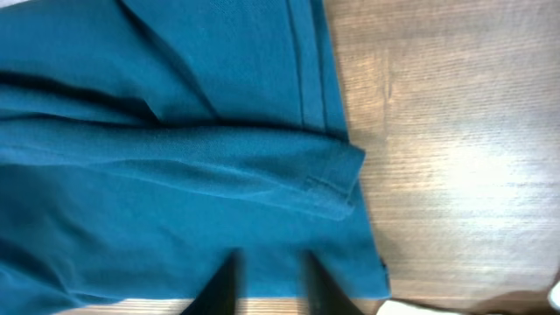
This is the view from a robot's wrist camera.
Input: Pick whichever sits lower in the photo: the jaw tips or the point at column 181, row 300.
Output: the point at column 181, row 300
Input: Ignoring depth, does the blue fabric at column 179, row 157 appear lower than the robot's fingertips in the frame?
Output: no
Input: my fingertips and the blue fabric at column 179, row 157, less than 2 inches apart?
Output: no
